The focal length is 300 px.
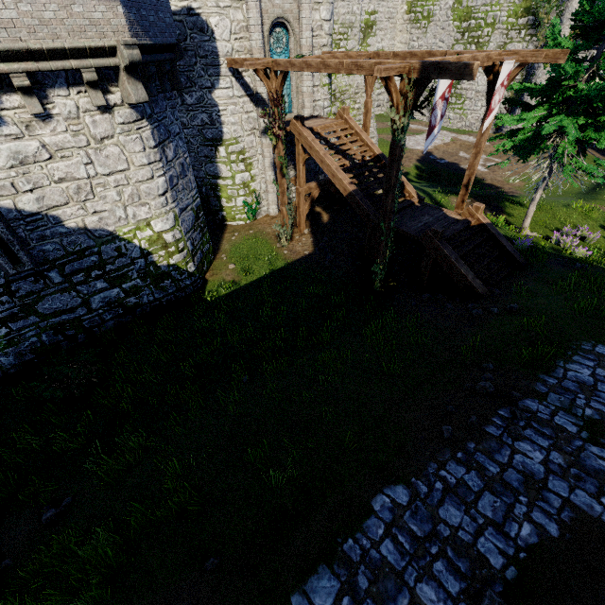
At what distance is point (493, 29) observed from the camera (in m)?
27.1

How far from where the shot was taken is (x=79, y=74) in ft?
26.3

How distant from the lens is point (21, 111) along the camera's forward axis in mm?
7664

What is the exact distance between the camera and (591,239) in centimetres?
1419

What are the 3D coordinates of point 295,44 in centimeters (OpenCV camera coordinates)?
(-35, -1279, 1502)

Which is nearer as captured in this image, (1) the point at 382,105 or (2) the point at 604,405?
(2) the point at 604,405

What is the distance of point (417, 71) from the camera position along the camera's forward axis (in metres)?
7.71

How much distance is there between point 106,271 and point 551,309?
14.3m

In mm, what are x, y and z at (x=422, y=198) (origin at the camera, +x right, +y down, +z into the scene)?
(5596, -4888, 14156)

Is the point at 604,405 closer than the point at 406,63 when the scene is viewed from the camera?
Yes

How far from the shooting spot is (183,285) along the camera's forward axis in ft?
43.1

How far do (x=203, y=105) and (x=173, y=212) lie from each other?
6.76 m

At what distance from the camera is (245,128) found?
1559cm

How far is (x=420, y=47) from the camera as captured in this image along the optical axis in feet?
106

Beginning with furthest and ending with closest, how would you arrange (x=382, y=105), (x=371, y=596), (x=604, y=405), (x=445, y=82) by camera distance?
(x=382, y=105) → (x=445, y=82) → (x=604, y=405) → (x=371, y=596)

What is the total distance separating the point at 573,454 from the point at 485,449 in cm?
132

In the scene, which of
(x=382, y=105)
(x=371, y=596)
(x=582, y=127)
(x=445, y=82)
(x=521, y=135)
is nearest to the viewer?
(x=371, y=596)

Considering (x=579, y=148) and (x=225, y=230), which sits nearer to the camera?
(x=579, y=148)

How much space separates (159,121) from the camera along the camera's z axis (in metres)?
10.3

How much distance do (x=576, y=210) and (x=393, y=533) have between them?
19.6m

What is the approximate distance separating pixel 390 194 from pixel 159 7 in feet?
29.9

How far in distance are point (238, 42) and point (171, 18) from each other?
4532mm

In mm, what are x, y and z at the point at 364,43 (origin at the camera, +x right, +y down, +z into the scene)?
(6320, -26388, 30875)
